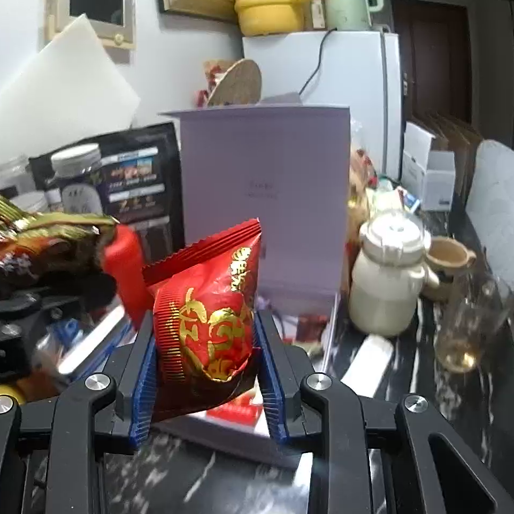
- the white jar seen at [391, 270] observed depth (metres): 0.340
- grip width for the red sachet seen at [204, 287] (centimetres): 3.2
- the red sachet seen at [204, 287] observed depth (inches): 4.1
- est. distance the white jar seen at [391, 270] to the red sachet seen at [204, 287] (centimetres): 32.1
